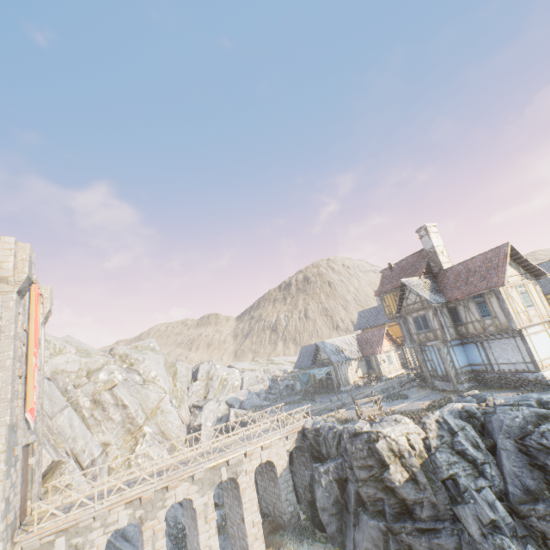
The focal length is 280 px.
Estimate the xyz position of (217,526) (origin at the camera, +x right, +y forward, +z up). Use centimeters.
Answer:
(-501, 2411, -2204)

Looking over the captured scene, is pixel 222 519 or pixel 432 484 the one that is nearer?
pixel 432 484

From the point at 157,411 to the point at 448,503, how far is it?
99.7 ft

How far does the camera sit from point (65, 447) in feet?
75.5

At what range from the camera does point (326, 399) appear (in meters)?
31.4

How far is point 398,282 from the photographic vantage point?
1158 inches

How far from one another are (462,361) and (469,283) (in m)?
6.64

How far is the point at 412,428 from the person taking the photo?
642 inches

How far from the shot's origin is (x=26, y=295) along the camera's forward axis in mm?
15992

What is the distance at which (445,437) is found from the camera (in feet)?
51.5

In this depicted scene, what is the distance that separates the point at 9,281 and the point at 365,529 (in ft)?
78.9

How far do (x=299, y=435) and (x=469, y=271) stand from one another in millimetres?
19264

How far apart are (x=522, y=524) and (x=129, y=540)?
2587 cm

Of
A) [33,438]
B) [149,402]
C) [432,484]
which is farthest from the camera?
[149,402]

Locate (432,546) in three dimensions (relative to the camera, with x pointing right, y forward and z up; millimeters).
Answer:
(7988, 13930, -13734)

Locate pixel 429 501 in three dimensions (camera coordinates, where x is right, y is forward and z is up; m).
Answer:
(8.21, 14.63, -12.05)

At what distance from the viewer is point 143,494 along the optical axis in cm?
1600

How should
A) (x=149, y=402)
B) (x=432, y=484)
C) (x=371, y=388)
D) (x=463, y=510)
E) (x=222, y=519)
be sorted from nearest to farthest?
(x=463, y=510)
(x=432, y=484)
(x=222, y=519)
(x=371, y=388)
(x=149, y=402)

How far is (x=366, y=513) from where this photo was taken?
16.3 metres

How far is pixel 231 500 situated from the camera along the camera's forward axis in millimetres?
20188

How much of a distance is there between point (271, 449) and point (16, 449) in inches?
597

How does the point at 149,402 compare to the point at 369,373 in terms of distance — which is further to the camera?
the point at 369,373

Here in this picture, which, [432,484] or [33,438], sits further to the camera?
[33,438]
